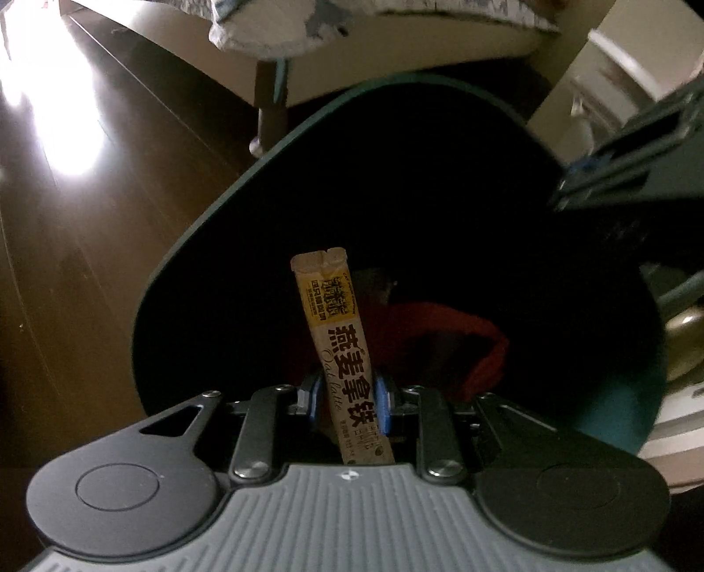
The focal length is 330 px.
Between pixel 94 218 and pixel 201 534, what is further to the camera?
pixel 94 218

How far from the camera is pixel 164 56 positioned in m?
0.553

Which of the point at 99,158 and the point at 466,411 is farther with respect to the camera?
the point at 99,158

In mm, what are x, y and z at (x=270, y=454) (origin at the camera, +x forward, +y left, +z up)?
(70, 19, -37)

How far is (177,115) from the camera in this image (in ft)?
1.597

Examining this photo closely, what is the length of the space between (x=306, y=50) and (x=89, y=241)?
391mm

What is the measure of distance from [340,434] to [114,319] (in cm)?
36.1

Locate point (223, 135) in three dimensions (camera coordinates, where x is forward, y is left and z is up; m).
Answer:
(0.492, 0.223, 0.278)

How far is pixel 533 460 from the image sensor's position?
62 mm

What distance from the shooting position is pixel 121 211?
39.4cm

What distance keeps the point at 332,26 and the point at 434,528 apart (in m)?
0.348

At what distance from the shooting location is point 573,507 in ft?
0.143

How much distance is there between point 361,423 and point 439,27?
21.54 inches

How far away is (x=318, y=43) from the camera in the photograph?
233 millimetres

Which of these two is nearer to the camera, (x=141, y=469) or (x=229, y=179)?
(x=141, y=469)

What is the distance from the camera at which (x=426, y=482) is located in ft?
0.200

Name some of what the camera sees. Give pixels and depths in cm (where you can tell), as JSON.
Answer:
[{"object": "dark green trash bin", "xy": [185, 246]}, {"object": "oat latte sachet", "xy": [339, 352], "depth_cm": 13.8}]

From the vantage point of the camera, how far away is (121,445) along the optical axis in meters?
0.062
